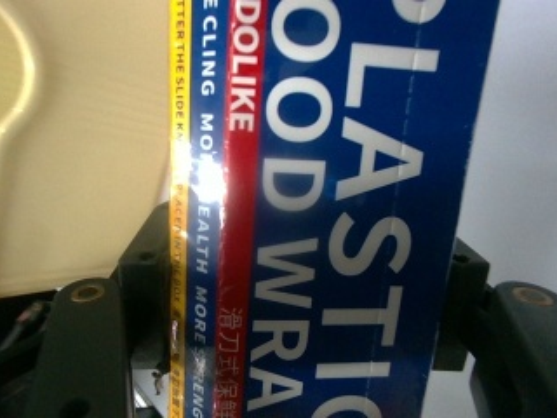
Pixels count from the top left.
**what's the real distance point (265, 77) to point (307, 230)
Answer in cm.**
2.6 centimetres.

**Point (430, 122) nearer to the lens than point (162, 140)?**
Yes.

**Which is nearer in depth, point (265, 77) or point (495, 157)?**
Point (265, 77).

